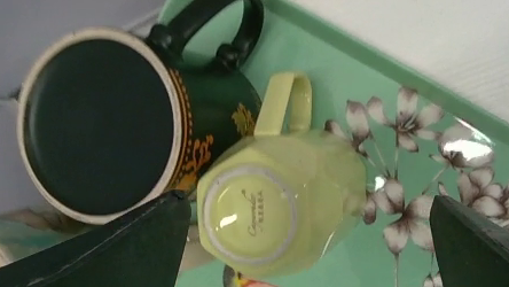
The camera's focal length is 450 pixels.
end effector approach distance the mug located at [122, 124] (centimetres) = 7
fingertips to the black handle (centimetres) = 13
the mug located at [122, 124] side-to-side offset from the fingertips (centimetres) = left 10
